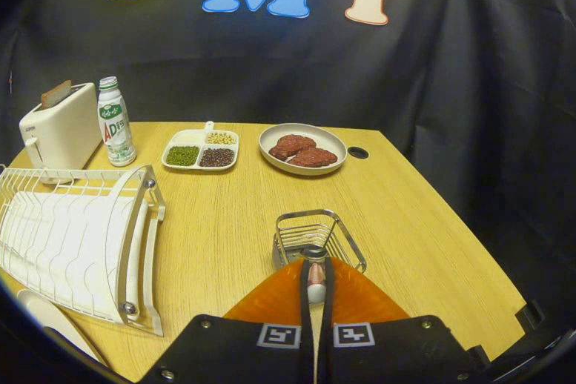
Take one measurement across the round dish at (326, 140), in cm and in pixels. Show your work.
Real size ≈ 20.9 cm
Edge pixels: (259, 140), (345, 159)
Size in the image = √((345 - 259)² + (159 - 140)²) = 88 px
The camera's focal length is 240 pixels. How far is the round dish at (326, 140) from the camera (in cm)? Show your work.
Depth = focal length × real size / size in the image = 240 × 20.9 / 88 = 57.0 cm
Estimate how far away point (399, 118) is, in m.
0.962
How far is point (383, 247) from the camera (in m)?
0.361
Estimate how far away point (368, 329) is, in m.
0.065
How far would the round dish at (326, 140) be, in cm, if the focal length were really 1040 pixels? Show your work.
Depth = focal length × real size / size in the image = 1040 × 20.9 / 88 = 247.0 cm
